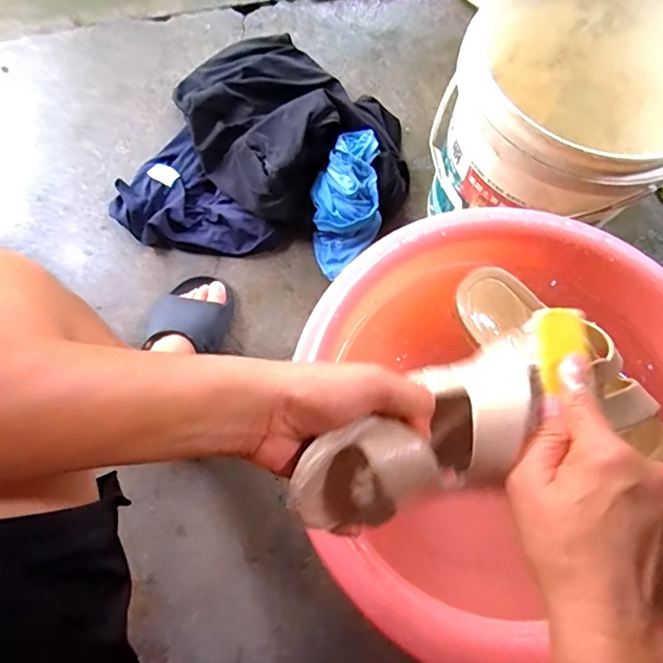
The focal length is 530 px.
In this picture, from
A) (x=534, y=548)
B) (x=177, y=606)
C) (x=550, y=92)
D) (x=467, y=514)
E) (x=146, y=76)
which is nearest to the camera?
(x=534, y=548)

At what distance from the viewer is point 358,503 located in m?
0.39

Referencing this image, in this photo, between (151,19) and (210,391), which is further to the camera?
(151,19)

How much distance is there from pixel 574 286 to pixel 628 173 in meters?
0.14

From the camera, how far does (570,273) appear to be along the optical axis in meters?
0.59

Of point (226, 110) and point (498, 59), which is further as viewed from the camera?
point (226, 110)

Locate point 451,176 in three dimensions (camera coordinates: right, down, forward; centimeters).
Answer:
(17.7, -22.9, 77.9)

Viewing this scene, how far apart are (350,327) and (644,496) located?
1.092 feet

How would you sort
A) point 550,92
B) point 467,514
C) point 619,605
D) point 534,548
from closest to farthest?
point 619,605
point 534,548
point 467,514
point 550,92

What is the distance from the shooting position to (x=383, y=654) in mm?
741

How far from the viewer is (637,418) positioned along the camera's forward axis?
0.53 meters

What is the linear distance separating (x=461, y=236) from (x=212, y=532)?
1.802 feet

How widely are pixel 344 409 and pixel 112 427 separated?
132mm

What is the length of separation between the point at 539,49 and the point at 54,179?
84.5cm

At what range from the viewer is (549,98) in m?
0.86

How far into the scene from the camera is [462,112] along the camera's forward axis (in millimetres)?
710

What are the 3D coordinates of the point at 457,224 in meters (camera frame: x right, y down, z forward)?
(0.137, -0.117, 0.572)

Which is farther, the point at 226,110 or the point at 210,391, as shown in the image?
the point at 226,110

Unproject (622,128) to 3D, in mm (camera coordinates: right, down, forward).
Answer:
(437, -305, 790)

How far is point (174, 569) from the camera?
2.498 feet

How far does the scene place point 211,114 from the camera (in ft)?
2.95

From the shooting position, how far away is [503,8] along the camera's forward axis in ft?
2.15

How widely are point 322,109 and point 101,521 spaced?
28.18 inches
